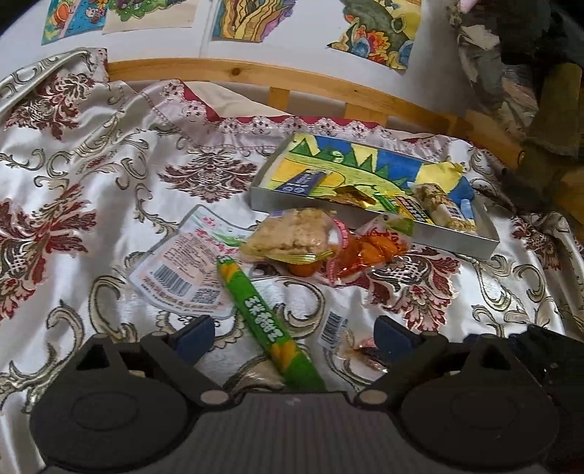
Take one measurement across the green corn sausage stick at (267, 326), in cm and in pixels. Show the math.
Physical span ≈ 1.9 cm
Edge pixels: (253, 336), (277, 320)
Span in pixels = sqrt((277 - 253)^2 + (336 - 320)^2) = 29 px
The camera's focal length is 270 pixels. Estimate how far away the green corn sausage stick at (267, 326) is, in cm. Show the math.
Distance from the camera = focal length * physical span / span in pixels = 270 * 1.9 / 29 = 17.7 cm
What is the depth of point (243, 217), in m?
0.329
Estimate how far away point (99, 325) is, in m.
0.135
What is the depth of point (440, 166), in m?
0.471
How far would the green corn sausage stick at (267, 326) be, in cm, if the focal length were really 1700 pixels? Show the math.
Distance from the camera = focal length * physical span / span in pixels = 1700 * 1.9 / 29 = 111.4 cm
